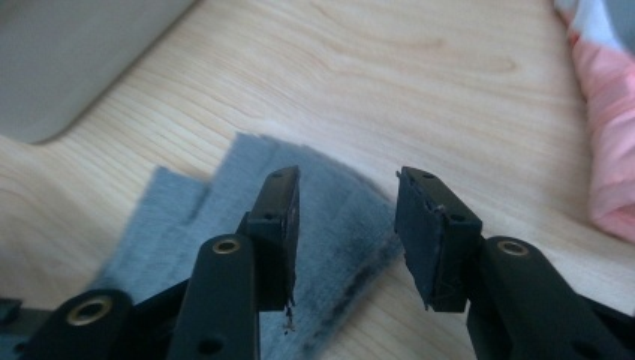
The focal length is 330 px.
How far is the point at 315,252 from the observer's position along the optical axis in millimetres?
128

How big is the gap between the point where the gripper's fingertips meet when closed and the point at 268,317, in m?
0.054

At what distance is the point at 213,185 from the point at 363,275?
0.094 metres

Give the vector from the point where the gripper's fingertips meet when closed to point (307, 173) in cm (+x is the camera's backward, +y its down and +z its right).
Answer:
(-4.3, -1.0, -1.3)

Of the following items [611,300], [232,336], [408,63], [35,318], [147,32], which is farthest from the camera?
[147,32]

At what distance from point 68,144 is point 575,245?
28.7 centimetres

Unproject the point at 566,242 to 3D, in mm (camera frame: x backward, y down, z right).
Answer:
(-136, 26, 105)

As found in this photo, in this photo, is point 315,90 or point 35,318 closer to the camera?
point 35,318

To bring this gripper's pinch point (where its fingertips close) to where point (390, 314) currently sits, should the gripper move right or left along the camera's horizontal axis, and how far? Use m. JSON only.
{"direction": "right", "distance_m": 0.022}

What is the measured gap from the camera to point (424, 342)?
0.425ft

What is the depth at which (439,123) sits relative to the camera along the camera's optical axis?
0.560 feet

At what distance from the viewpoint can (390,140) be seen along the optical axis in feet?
0.563

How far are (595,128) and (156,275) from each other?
0.211 meters

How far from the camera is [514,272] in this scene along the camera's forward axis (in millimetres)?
61

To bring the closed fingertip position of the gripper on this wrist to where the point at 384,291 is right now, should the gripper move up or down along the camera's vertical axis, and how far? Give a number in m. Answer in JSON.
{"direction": "down", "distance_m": 0.042}

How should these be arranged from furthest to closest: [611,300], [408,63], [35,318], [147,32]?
[147,32] > [408,63] > [611,300] > [35,318]

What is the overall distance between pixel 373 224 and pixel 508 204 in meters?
0.069

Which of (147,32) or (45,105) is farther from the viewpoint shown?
(147,32)

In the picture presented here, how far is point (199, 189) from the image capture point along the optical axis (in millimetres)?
175

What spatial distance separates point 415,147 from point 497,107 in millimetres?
49

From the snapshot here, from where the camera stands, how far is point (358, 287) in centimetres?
12.7

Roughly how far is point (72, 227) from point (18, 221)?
0.130ft

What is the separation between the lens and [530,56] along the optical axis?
17.8 centimetres

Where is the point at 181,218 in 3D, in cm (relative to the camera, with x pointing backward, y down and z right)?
(-16.9, 2.0, -7.0)

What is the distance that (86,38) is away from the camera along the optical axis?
0.198 m

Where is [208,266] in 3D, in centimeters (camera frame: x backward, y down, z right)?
(-6.2, 1.7, -2.1)

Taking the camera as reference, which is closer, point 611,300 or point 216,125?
point 611,300
